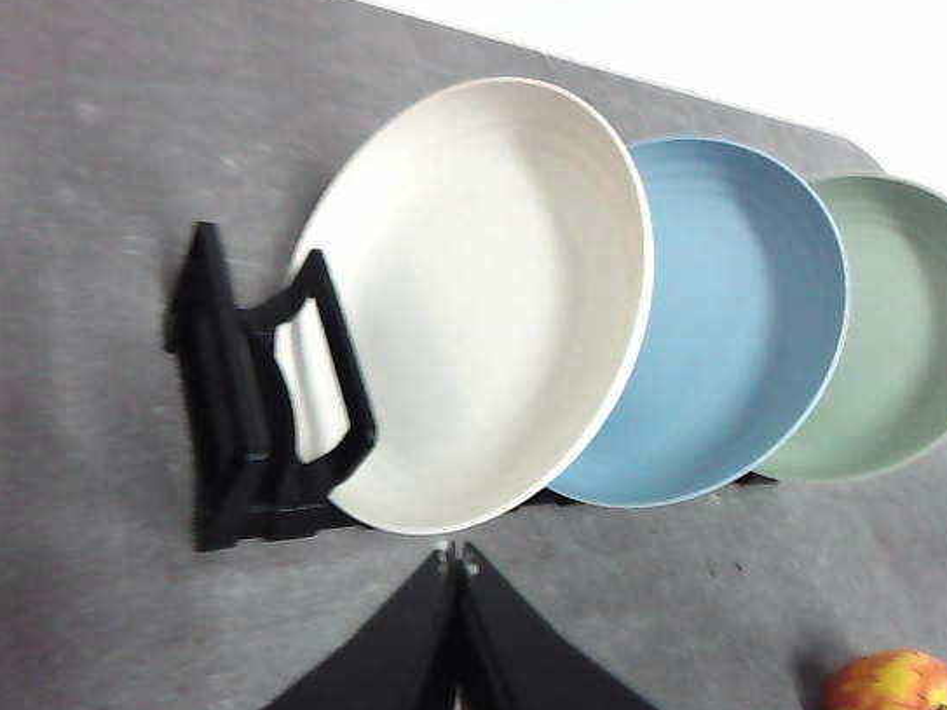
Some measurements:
Input: Distance the end effector must still advance to draw even with the apple?
[1] 0.36 metres [2] 0.14 metres [3] 0.22 metres
Output: [3]
Input: How deep is the light blue plate at <747, 321> relative to the fingertips, in the gripper's pointing direction?
[1] 0.27 metres [2] 0.19 metres [3] 0.40 metres [4] 0.57 metres
Output: [1]
Input: Estimate how far the light blue plate at <747, 321> sits to the left or right of the gripper tips.
[1] 0.15 metres to the left [2] 0.15 metres to the right
Output: [2]
Input: What is the fingertip distance to the pale green plate at <909, 377>?
[1] 0.44 metres [2] 0.22 metres [3] 0.11 metres
Output: [1]
Input: What translation, sideways and vertical only, points the jaws at the apple?
[1] 0.23 metres to the right, then 0.21 metres down [2] 0.23 metres to the left, then 0.21 metres up [3] 0.23 metres to the right, then 0.21 metres up [4] 0.23 metres to the left, then 0.21 metres down
Output: [1]
